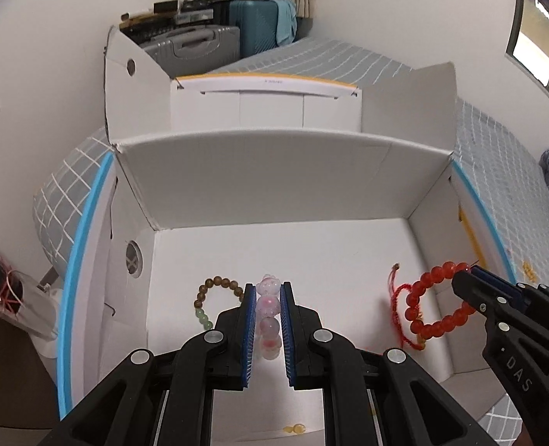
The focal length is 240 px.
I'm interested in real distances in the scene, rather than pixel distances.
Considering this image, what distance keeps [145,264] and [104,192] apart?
99mm

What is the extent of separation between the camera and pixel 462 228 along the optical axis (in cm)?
19.7

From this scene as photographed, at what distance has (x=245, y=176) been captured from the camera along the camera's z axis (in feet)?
0.67

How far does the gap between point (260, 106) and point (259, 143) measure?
9.16 inches

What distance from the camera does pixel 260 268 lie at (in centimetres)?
23.6

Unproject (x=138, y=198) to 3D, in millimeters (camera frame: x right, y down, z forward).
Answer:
(-128, -25, 199)

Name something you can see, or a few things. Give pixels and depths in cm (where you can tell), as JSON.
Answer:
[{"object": "white box", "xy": [269, 183], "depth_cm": 21.6}, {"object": "pale pink bead bracelet", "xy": [267, 310]}, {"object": "red cord bracelet", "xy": [398, 310]}]

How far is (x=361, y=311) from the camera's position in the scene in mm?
219

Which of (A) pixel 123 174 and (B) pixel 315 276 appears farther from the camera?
(B) pixel 315 276

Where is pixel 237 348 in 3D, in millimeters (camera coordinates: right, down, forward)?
(-13, 43, 74)

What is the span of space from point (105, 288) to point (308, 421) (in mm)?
198

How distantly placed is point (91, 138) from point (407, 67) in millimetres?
1227

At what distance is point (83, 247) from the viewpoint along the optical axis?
0.11 metres

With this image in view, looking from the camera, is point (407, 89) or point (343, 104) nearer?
point (407, 89)

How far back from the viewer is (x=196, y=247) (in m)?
0.24

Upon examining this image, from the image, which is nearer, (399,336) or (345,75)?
(399,336)

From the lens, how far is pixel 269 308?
110 millimetres

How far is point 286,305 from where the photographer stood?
0.330 ft
